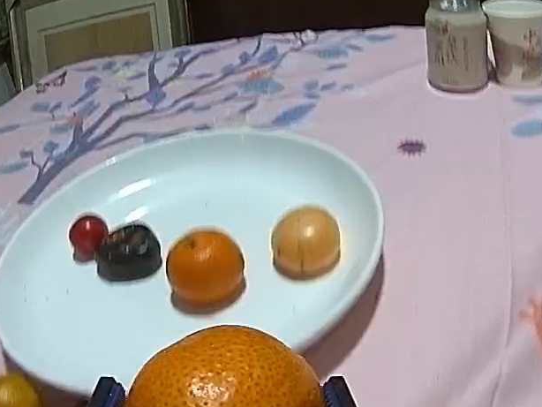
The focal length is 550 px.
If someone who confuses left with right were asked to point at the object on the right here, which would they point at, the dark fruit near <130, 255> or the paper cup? the dark fruit
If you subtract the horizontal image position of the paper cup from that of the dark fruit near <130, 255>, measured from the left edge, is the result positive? no
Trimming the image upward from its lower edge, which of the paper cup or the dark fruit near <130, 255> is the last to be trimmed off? the paper cup
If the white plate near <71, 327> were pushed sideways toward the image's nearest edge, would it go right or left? left
